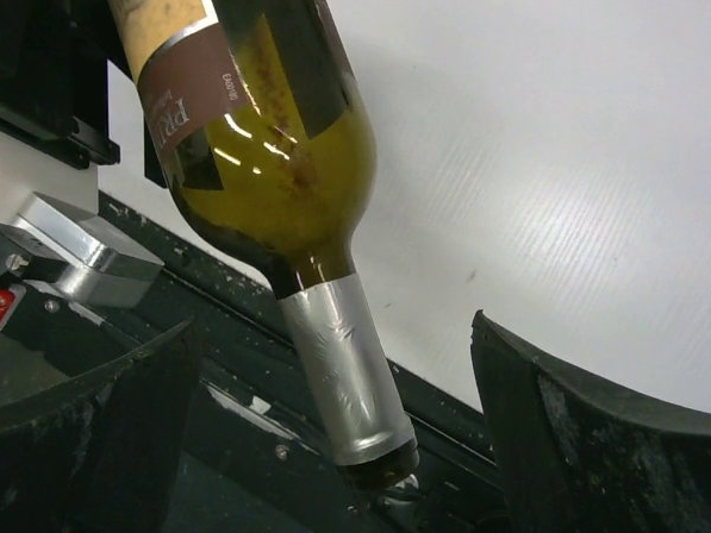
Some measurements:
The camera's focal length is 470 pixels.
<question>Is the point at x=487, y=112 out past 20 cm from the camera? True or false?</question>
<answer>true</answer>
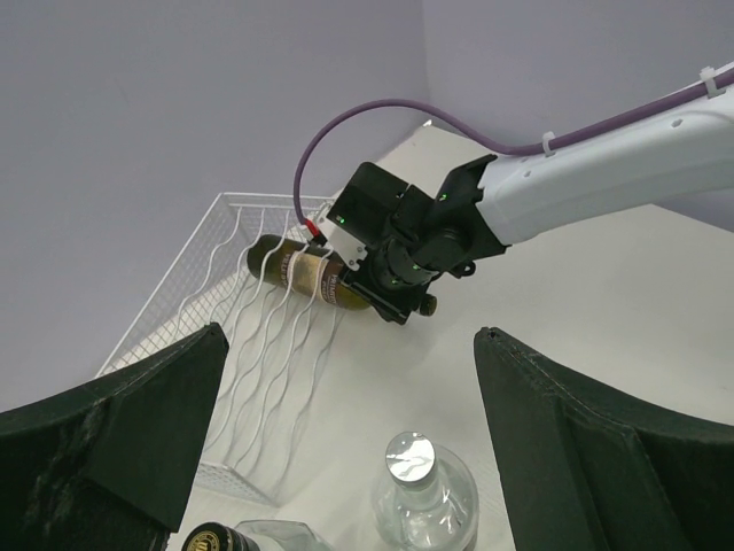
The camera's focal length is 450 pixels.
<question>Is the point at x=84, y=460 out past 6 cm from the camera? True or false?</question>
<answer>true</answer>
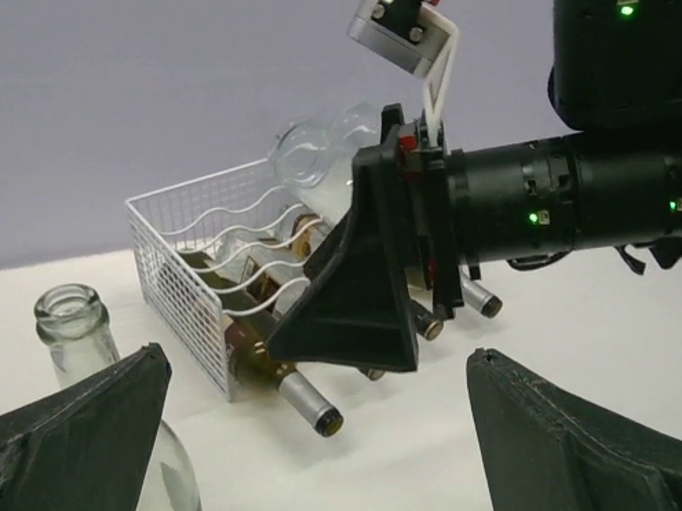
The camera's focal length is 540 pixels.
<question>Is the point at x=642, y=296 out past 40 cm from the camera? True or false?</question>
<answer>true</answer>
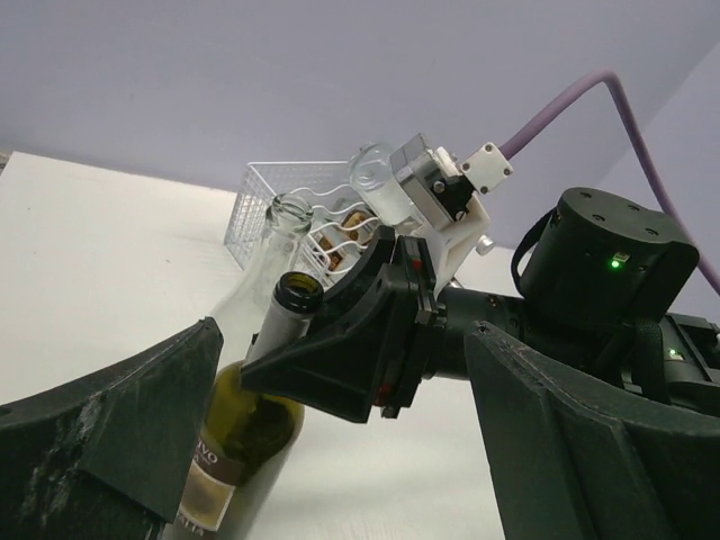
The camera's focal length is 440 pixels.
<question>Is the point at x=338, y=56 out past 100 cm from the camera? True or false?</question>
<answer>false</answer>
